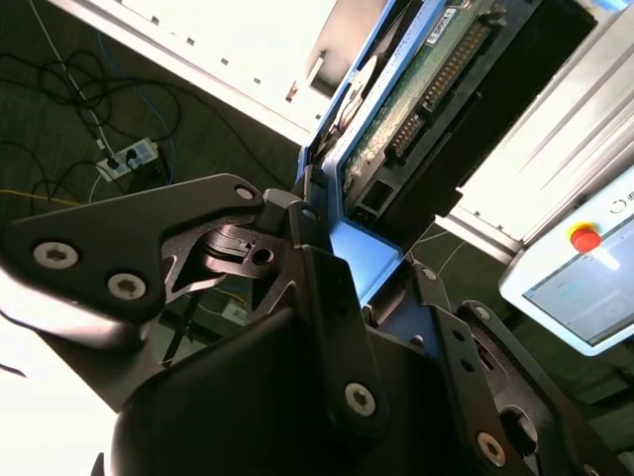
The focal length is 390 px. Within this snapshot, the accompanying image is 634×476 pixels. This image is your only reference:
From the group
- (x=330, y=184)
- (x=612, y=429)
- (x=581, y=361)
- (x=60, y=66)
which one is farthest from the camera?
(x=612, y=429)

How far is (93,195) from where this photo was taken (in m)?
1.48

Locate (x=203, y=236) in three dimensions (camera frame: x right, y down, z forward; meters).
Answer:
(-0.030, 0.000, 0.105)

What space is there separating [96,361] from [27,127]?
5.428 feet

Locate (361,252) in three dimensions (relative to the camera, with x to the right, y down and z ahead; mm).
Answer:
(15, 5, 128)

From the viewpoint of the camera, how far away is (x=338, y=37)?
404 mm

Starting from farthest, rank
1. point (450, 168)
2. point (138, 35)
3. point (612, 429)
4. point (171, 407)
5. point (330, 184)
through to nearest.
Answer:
point (612, 429)
point (138, 35)
point (330, 184)
point (450, 168)
point (171, 407)

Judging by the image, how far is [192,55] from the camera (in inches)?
16.73

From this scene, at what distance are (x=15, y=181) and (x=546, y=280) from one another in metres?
1.74

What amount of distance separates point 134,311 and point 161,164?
4.755 feet

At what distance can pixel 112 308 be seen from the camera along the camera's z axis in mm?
64

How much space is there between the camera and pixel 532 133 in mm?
450

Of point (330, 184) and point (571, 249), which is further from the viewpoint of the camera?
point (571, 249)

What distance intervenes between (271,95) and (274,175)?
3.157 feet

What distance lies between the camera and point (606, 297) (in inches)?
20.83

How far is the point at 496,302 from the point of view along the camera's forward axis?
168.4cm

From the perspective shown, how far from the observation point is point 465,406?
78 mm

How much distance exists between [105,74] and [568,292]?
1385 millimetres

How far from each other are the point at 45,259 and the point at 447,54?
109 mm

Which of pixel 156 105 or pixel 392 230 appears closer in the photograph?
pixel 392 230

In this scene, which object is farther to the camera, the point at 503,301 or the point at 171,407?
the point at 503,301

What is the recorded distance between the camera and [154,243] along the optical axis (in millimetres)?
79

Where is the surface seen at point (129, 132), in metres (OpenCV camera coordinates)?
(-0.642, -0.358, 1.342)
